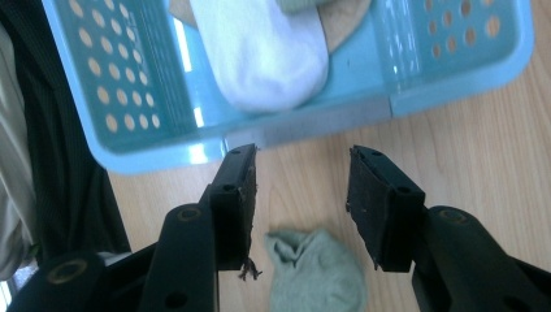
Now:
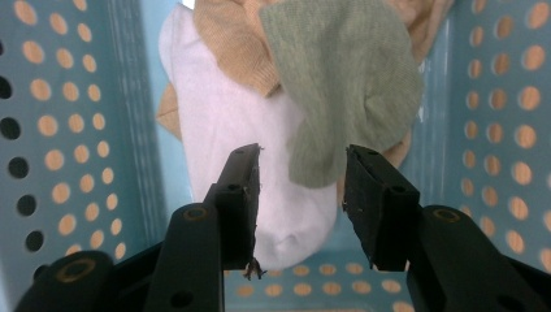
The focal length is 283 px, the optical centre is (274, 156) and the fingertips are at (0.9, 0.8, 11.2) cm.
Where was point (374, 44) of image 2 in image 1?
out of view
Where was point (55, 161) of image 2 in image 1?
[86, 40]
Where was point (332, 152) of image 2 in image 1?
out of view
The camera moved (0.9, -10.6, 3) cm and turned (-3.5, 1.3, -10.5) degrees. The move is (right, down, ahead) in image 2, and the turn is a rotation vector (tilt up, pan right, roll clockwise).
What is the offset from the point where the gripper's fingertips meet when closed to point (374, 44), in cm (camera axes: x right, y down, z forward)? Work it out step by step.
Match in image 1: out of view, so can't triangulate
Depth by eye ≈ 11.8 cm
Right of the camera = (x - centre x) * depth / focal length = (374 - 274) * 11.8 / 283 = 4.2 cm
Down from the camera = (y - centre y) * depth / focal length = (44 - 156) * 11.8 / 283 = -4.7 cm
From the fingertips = (right, down, depth) - fingertips = (4.2, -4.7, 11.8) - (0.9, 0.8, 11.2) = (3.3, -5.5, 0.6) cm
Would the fingertips close on that exact spot? no
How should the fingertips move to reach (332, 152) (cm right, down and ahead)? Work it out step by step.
Match in image 1: out of view, so can't triangulate
Depth by eye ≈ 11.8 cm
Right of the camera = (x - centre x) * depth / focal length = (332 - 274) * 11.8 / 283 = 2.4 cm
Down from the camera = (y - centre y) * depth / focal length = (152 - 156) * 11.8 / 283 = -0.2 cm
From the fingertips = (right, down, depth) - fingertips = (2.4, -0.2, 11.8) - (0.9, 0.8, 11.2) = (1.5, -1.0, 0.6) cm
Would the fingertips close on that exact spot? maybe
